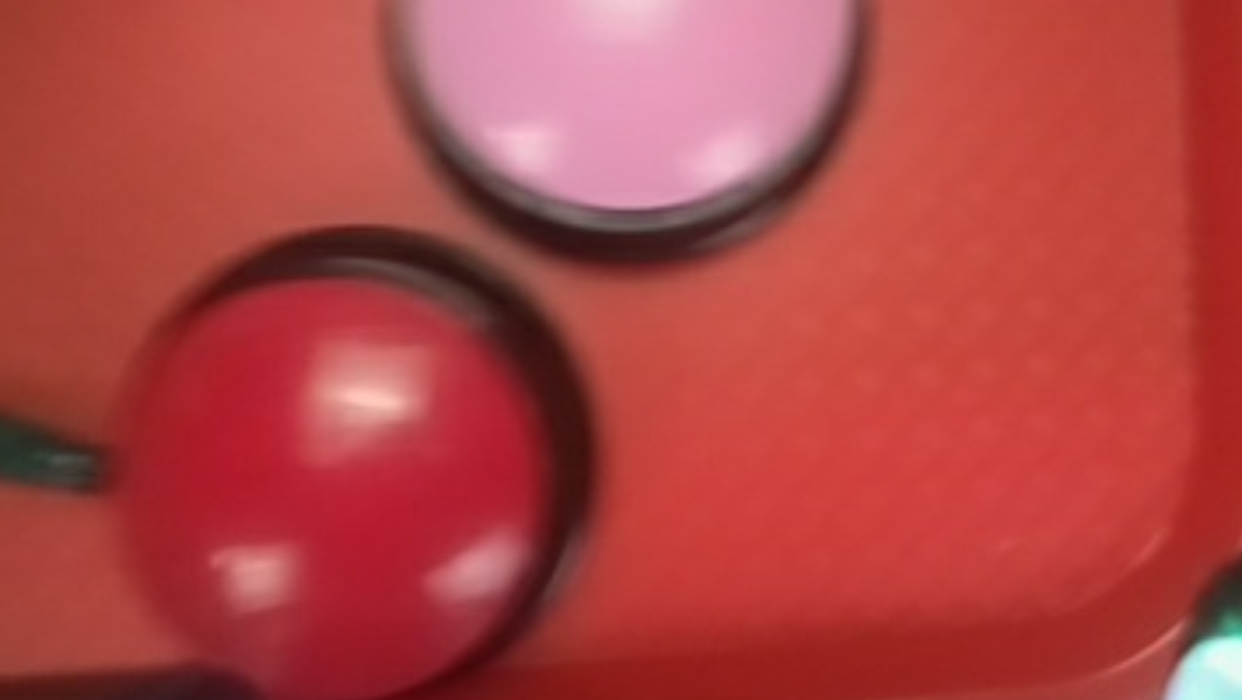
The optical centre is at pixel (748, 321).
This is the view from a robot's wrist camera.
(1) Estimate where the red button is relative to the camera in 3D, returning x, y, z in inches with axes x forward, y left, z up.
Solution: (7.2, 2.6, -1.1)
